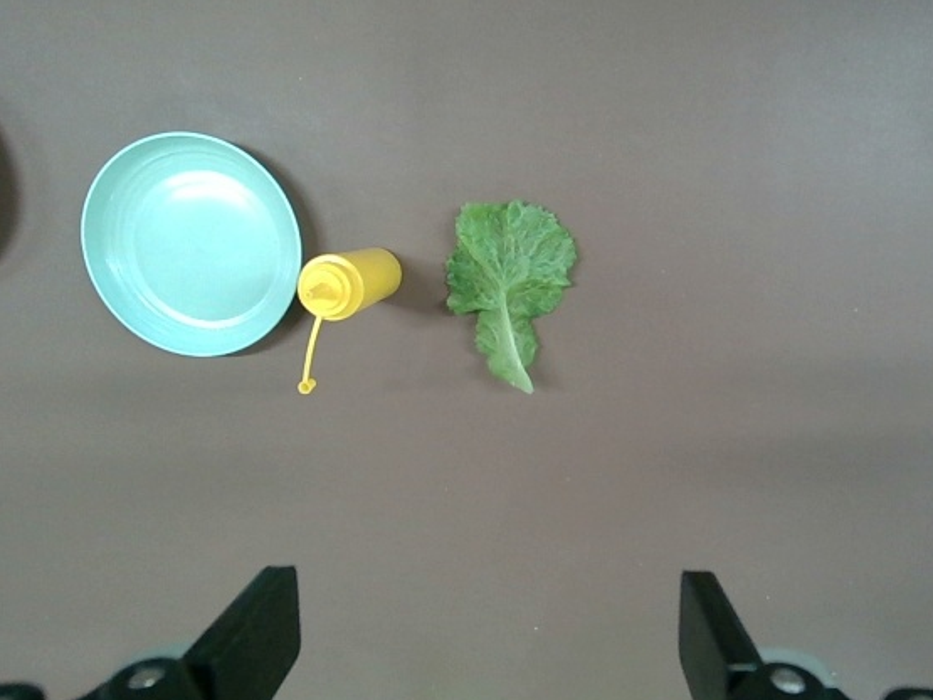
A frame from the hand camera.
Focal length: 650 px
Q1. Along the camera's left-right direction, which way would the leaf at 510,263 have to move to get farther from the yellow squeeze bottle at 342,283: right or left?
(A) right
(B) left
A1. A

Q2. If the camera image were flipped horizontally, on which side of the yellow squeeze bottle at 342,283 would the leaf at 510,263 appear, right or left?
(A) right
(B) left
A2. B

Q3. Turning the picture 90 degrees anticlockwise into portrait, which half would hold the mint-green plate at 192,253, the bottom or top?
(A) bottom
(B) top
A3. A

